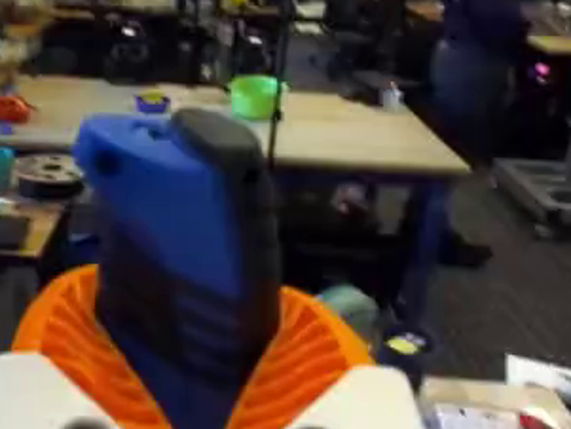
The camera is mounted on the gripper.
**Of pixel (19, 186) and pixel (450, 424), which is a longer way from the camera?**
pixel (19, 186)

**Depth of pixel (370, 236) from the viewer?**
approximately 2.53 m

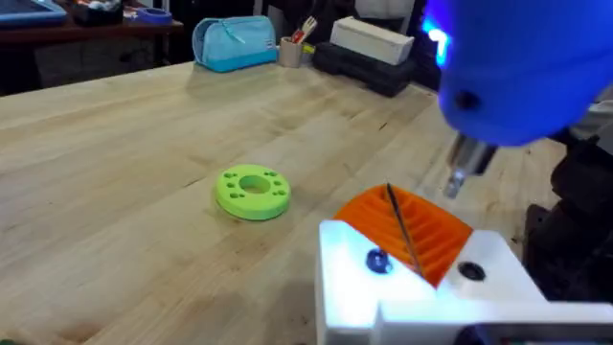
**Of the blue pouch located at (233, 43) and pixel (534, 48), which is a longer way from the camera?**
the blue pouch located at (233, 43)

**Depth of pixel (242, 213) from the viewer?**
approximately 0.39 m

